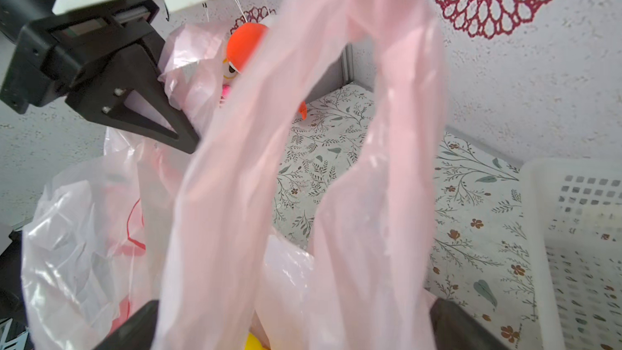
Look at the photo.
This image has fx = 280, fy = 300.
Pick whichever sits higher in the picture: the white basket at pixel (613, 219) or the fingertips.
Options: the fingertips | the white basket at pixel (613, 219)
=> the white basket at pixel (613, 219)
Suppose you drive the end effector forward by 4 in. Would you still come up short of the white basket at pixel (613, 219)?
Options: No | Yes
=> Yes
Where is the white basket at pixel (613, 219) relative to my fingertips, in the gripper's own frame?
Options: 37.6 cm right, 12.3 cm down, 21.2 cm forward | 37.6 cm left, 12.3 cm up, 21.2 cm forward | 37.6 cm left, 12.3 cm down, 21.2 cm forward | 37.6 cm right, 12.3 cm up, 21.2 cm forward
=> 37.6 cm right, 12.3 cm down, 21.2 cm forward
